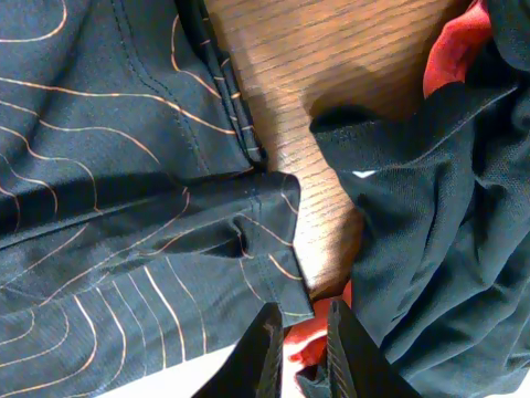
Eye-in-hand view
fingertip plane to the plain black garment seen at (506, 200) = 6.7 centimeters.
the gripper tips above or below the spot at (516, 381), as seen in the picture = Above.
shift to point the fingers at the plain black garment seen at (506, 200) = 8.7 centimeters to the right and 0.7 centimeters up.
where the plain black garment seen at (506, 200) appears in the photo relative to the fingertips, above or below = Above.
